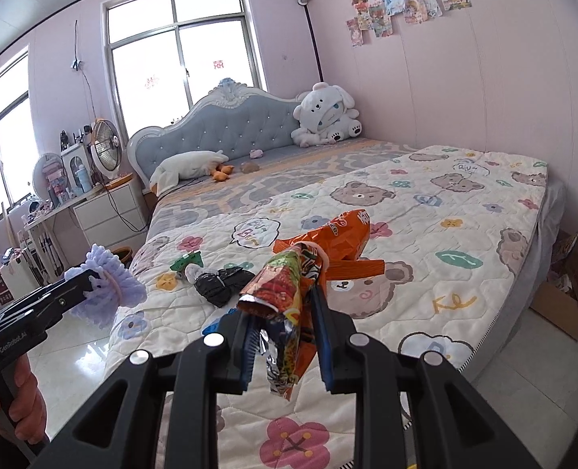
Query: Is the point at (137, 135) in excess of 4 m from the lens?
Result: no
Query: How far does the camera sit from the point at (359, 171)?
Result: 1.12 m
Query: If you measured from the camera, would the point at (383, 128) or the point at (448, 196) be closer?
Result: the point at (448, 196)
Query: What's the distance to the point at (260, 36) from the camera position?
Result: 1.90 m
